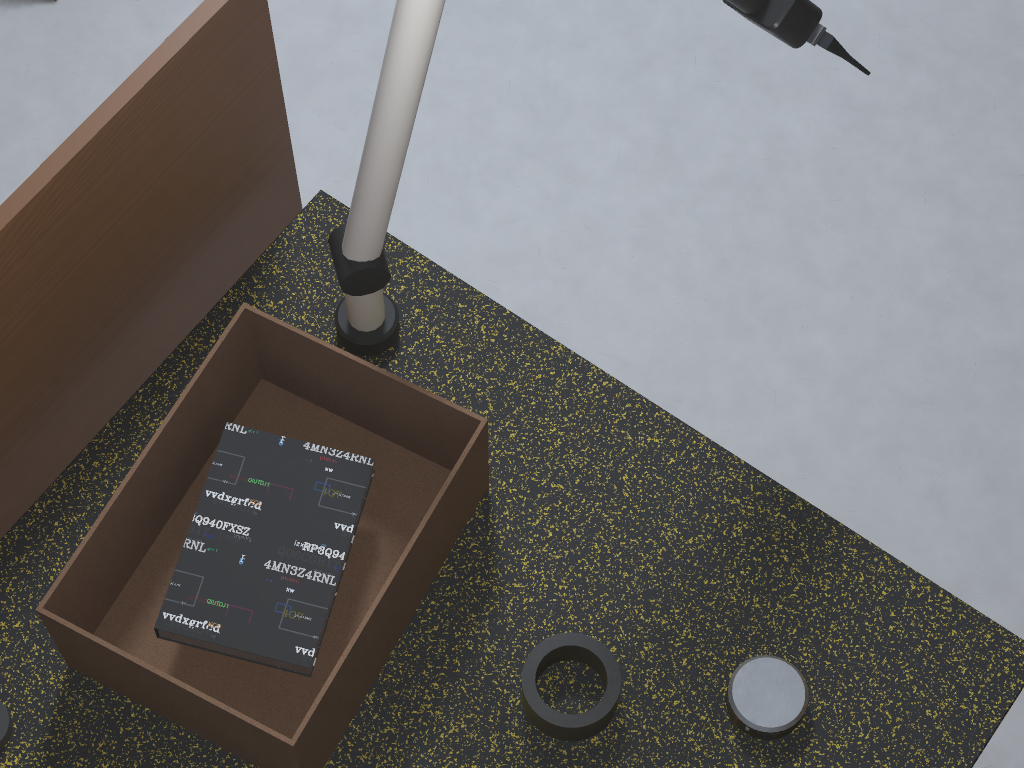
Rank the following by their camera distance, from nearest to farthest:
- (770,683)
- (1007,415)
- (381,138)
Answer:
1. (381,138)
2. (770,683)
3. (1007,415)

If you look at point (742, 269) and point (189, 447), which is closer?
point (189, 447)

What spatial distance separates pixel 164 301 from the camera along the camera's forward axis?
2.379m

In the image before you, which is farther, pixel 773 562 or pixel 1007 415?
pixel 1007 415

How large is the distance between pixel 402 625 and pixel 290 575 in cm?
14.2

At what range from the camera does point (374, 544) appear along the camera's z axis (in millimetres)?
2240

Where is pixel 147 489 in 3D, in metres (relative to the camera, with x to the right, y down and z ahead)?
(-0.388, 0.112, 2.153)

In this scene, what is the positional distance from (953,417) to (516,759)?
3.829ft

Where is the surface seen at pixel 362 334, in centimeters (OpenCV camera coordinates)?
(-17.2, -5.7, 232.4)

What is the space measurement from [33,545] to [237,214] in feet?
1.527

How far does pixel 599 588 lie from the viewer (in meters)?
2.221

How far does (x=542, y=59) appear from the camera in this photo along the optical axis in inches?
131.07

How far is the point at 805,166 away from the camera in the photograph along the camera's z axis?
10.615ft

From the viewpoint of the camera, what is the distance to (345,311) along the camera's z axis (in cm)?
233.8

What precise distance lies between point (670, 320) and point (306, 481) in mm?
1067

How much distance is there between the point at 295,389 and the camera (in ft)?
7.579

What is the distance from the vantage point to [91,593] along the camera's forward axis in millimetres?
2135

